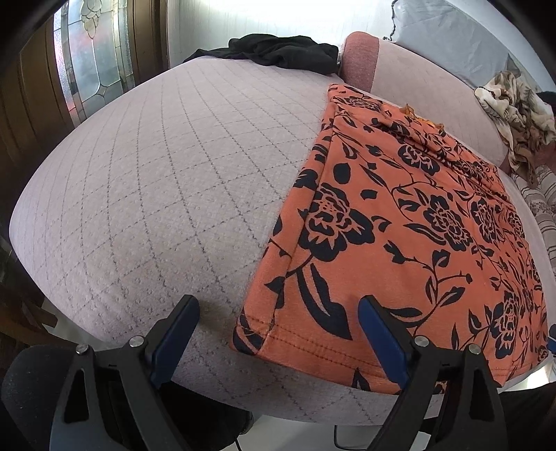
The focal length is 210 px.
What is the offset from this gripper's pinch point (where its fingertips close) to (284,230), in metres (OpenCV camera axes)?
(0.005, -0.039, 0.003)

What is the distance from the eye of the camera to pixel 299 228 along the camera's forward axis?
138 millimetres

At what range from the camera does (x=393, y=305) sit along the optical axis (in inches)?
4.54

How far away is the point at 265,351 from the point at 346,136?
227mm

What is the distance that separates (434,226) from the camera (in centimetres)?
15.9

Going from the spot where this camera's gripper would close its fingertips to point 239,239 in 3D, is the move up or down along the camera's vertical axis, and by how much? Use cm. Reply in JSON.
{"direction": "up", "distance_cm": 3.3}

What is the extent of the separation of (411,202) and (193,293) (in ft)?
0.65

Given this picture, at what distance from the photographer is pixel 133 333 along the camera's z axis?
98 millimetres

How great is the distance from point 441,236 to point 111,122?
0.47m

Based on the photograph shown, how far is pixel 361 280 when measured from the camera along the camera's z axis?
12.4 cm

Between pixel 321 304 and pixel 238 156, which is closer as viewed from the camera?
pixel 321 304

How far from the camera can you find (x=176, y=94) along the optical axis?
293 millimetres

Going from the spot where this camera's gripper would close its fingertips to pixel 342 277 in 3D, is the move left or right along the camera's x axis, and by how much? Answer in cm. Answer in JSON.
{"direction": "right", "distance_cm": 4.0}

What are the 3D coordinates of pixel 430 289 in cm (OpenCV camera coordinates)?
(11.1, 3.7, 12.1)

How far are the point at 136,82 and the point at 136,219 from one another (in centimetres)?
95.9

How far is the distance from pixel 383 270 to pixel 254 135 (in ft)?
0.60

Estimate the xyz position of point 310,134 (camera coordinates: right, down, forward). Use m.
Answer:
(0.039, -0.121, 0.228)

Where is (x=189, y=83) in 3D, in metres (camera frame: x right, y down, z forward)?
(-0.184, -0.323, 0.334)

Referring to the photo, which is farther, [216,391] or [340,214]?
[340,214]

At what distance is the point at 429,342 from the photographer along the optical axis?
0.205ft

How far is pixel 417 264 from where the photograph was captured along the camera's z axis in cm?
13.3

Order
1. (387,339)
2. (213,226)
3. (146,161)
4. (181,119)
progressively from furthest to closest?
(181,119) > (146,161) > (213,226) > (387,339)

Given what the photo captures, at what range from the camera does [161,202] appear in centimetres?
14.6

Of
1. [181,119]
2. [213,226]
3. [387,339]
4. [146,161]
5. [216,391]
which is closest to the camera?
[387,339]

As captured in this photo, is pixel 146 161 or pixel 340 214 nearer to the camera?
pixel 340 214

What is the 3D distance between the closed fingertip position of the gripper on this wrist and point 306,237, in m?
0.04

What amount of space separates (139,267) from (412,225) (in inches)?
8.33
